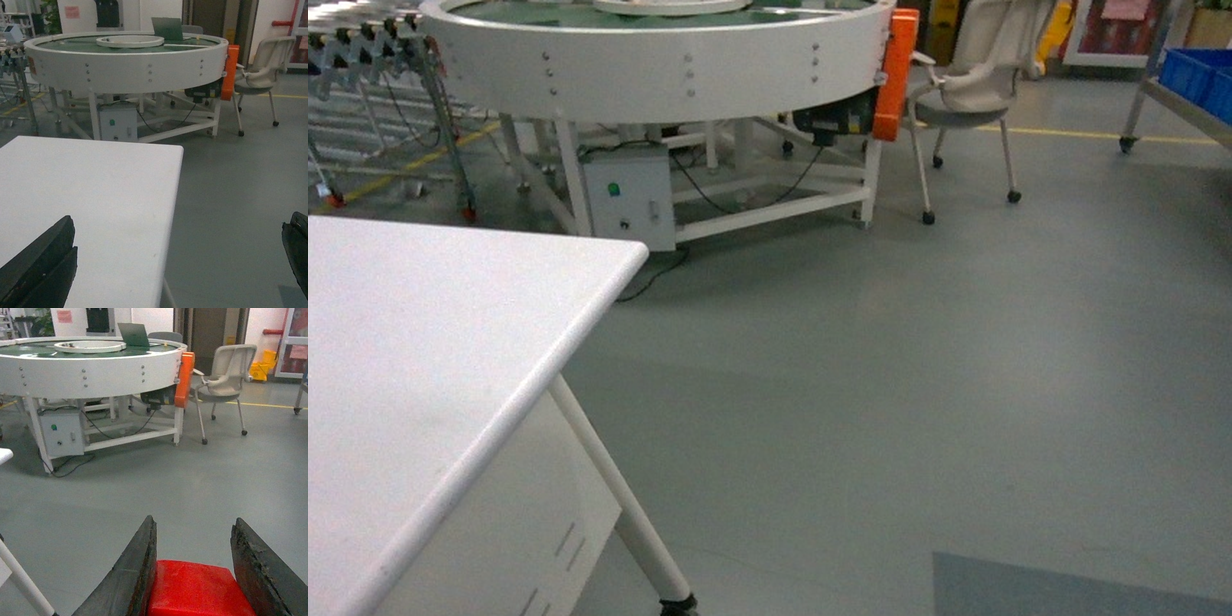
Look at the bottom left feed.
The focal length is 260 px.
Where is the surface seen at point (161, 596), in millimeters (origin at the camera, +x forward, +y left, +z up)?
(78, -2, -41)

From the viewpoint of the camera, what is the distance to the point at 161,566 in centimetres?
9.6

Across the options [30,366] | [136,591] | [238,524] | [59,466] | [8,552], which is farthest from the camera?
[59,466]

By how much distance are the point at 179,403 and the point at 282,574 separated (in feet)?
6.774

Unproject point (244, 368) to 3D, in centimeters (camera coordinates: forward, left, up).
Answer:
(227.6, -80.2, 82.6)

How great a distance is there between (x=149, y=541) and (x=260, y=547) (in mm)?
34

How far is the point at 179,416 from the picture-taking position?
2.334 m

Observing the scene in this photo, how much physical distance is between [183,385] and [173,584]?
207.6cm

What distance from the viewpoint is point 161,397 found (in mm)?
2110

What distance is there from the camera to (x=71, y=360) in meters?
1.575

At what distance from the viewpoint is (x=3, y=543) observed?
0.854 metres

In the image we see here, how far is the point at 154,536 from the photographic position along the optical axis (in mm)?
91

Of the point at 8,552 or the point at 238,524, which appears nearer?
the point at 238,524

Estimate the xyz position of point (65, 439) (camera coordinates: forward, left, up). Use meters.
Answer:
(1.877, 0.624, 0.158)

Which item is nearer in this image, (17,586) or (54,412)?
(17,586)

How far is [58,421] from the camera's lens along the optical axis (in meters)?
1.809

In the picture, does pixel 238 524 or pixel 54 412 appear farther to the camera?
pixel 54 412

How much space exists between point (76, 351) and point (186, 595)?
2.278m

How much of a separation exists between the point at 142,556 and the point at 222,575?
31 mm

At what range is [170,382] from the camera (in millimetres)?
1988

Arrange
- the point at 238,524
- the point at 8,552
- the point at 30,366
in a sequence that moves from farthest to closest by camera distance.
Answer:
the point at 30,366, the point at 8,552, the point at 238,524

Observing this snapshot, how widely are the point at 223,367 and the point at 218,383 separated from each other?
126 millimetres

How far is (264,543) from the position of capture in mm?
80
